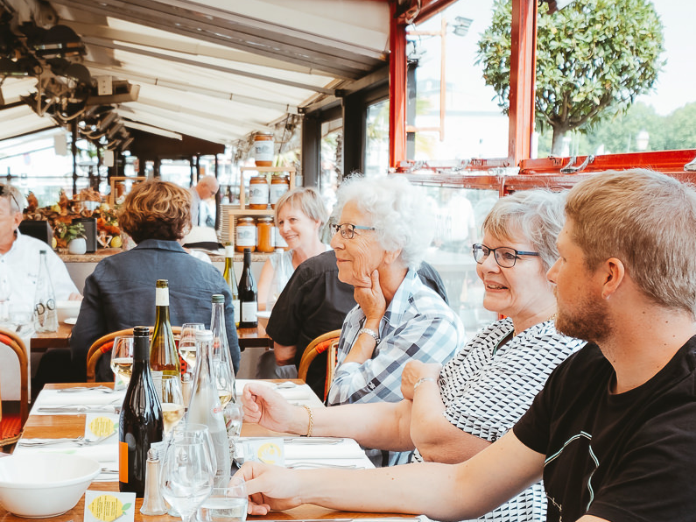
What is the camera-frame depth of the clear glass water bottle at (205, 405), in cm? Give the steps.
Edge pixels: (198, 334), (224, 477)
Real span across the line of sight ~ 31.5 cm
Span in the image = sqrt((224 - 198)**2 + (477 - 334)**2) = 145 px
Focal length ~ 880 px
Depth = focal length * real span / span in the image = 880 * 31.5 / 145 = 191.2 cm
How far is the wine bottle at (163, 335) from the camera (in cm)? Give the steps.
Edge pixels: (161, 279), (178, 380)
Real span across the line of sight ~ 24.7 cm
Span in the image = sqrt((178 - 161)**2 + (380 - 279)**2) = 102 px
Depth = focal length * real span / span in the image = 880 * 24.7 / 102 = 213.1 cm
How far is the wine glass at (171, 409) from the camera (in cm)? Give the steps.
Edge pixels: (165, 371), (169, 438)
Real span across the line of sight ~ 15.2 cm
Span in the image = sqrt((169 - 165)**2 + (438 - 371)**2) = 67 px
Depth = focal length * real span / span in the image = 880 * 15.2 / 67 = 199.6 cm
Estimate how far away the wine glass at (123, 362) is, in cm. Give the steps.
Edge pixels: (122, 336), (120, 390)
Real span across the line of sight ~ 15.6 cm
Span in the image = sqrt((122 - 120)**2 + (390 - 336)**2) = 54 px
Depth = focal length * real span / span in the image = 880 * 15.6 / 54 = 254.2 cm
